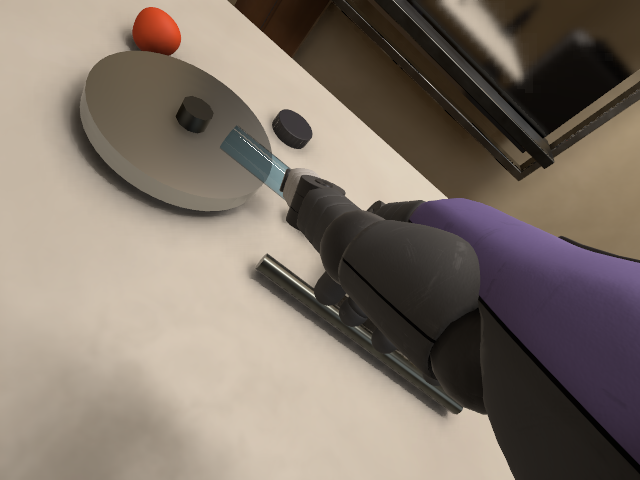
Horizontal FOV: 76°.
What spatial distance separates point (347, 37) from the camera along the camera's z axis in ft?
5.338

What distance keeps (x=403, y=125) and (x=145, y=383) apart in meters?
1.689

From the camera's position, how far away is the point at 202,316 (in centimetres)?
33.0

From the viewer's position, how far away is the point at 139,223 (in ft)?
1.117

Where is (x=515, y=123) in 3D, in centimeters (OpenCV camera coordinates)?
(63.7, -37.9, 134.1)

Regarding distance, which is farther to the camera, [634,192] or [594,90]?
[634,192]

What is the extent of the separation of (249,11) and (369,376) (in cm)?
157.2

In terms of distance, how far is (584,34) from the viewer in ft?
4.097

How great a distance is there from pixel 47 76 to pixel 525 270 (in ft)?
1.401

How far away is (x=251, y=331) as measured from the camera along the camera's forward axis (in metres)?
0.350

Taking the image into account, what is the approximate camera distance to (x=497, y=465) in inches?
17.61

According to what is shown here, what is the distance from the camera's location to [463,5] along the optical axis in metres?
1.286

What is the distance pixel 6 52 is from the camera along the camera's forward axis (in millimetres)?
350

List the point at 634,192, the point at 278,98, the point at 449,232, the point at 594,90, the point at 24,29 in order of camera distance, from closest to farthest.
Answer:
the point at 449,232 → the point at 24,29 → the point at 278,98 → the point at 594,90 → the point at 634,192

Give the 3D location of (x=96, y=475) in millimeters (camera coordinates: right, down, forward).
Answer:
(-129, 136, 237)

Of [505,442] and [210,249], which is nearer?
[505,442]

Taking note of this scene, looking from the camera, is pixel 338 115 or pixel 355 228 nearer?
pixel 355 228

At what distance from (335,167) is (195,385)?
1.176 ft

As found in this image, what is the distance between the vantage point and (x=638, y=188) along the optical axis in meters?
1.683

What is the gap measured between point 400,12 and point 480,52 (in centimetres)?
31.7

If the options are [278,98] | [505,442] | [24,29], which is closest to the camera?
[505,442]

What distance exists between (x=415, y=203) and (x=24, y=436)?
24.6cm

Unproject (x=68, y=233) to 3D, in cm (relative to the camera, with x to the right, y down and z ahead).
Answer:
(-18.4, -0.5, 30.1)
